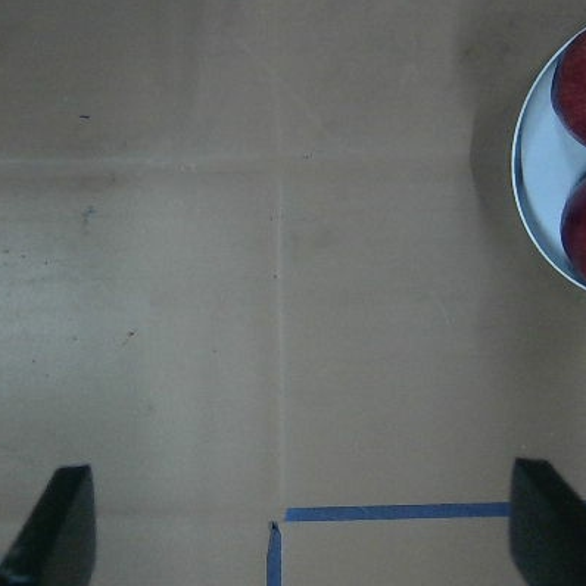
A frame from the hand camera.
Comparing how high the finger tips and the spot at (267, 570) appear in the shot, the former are higher.
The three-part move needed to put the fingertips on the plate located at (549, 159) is 17.6 centimetres right, 7.3 centimetres up and 27.7 centimetres forward.
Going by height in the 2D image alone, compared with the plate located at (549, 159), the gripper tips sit lower.
